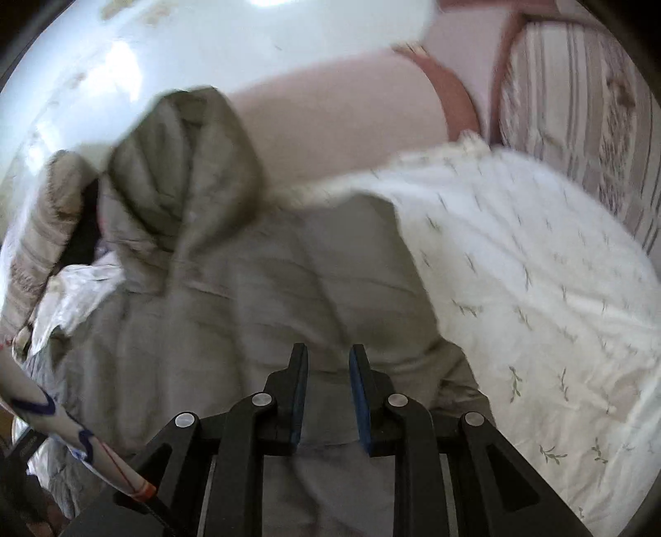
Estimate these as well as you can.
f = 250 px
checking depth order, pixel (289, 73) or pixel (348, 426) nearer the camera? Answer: Pixel (348, 426) is closer.
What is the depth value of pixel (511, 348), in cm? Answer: Looks like 15.4 cm.
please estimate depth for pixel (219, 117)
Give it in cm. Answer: Maybe 25.4 cm.
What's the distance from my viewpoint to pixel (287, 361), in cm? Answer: About 14.9 cm.
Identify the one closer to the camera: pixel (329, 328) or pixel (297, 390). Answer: That would be pixel (297, 390).
